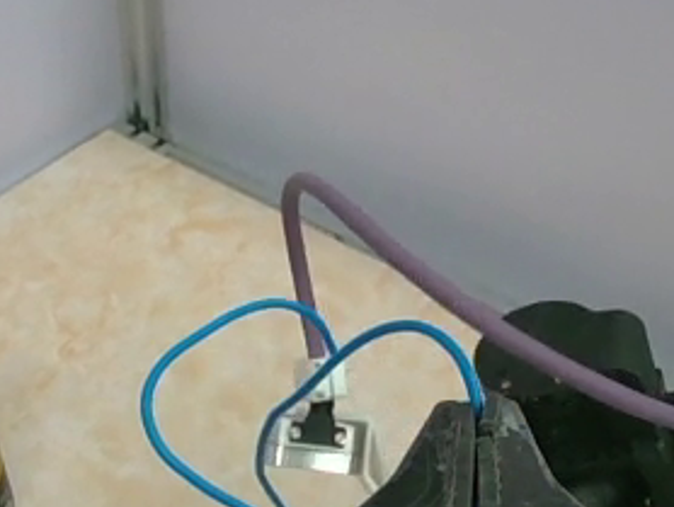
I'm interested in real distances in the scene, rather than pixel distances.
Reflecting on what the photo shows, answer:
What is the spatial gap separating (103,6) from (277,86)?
0.585 ft

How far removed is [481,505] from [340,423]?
314 millimetres

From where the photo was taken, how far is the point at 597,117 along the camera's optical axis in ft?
2.440

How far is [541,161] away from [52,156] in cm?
46.6

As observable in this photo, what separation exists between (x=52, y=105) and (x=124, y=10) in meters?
0.115

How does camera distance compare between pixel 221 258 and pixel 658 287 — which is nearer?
pixel 658 287

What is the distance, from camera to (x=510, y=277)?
88.6cm

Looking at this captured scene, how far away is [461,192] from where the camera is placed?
2.835 feet

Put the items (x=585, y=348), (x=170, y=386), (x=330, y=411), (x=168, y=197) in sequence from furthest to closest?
(x=168, y=197) → (x=170, y=386) → (x=330, y=411) → (x=585, y=348)

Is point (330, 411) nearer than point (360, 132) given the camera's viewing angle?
Yes

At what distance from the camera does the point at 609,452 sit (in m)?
0.369

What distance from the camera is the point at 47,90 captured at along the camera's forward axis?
0.922m

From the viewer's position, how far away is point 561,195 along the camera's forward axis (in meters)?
0.803

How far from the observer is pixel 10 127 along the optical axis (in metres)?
0.903

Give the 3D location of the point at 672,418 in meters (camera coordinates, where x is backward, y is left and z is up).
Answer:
(-0.347, -0.128, -0.063)

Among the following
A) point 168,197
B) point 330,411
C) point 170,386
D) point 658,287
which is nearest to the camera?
point 330,411

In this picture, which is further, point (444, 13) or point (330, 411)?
point (444, 13)

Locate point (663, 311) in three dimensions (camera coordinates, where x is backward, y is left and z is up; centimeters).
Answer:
(-80.8, -28.8, -5.1)

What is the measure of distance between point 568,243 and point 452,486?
0.749 m

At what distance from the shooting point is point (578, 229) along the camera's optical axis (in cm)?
81.2

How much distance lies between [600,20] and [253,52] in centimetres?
34.9

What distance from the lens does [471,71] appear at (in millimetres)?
789

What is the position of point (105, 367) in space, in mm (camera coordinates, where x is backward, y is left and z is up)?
(-759, 176, -89)
